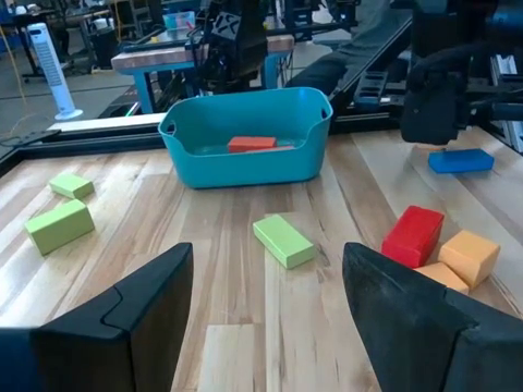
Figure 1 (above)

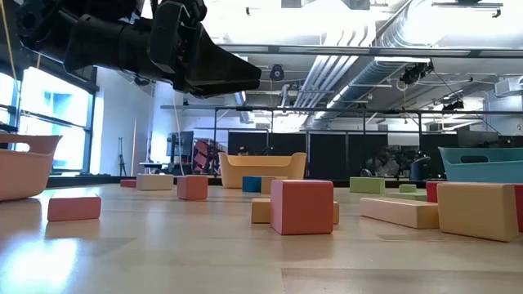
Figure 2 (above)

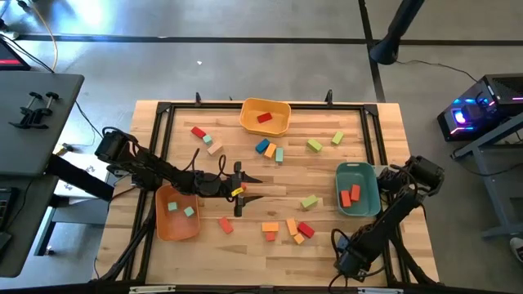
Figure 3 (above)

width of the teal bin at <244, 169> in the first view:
182mm.
